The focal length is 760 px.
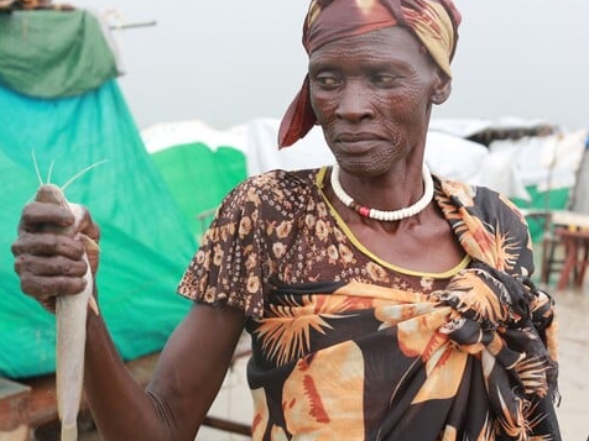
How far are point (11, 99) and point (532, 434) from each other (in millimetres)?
3918

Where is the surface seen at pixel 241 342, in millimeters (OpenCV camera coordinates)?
(-321, 747, 4625)

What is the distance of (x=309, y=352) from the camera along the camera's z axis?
1457mm

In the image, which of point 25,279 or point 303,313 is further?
point 303,313

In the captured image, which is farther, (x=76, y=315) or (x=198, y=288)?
(x=198, y=288)

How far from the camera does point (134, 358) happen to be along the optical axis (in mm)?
4392

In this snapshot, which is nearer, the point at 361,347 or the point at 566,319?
the point at 361,347

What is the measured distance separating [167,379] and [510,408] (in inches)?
27.4

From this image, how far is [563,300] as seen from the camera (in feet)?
38.1

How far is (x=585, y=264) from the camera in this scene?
12531mm

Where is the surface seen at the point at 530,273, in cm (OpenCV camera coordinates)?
(53, 12, 174)

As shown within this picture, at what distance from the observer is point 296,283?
58.7 inches

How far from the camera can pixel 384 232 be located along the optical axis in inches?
64.1

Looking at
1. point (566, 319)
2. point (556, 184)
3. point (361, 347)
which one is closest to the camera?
point (361, 347)

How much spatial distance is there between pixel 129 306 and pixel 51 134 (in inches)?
49.9

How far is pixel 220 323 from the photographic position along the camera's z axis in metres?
1.50

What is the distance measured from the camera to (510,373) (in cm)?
161

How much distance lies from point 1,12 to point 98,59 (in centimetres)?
74

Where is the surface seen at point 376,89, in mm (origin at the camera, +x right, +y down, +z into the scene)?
(162, -259, 1501)

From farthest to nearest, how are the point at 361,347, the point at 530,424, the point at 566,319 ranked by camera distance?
the point at 566,319
the point at 530,424
the point at 361,347

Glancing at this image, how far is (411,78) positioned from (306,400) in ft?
2.19

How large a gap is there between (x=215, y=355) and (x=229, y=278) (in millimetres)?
163

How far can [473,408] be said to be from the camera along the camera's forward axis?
5.02 feet
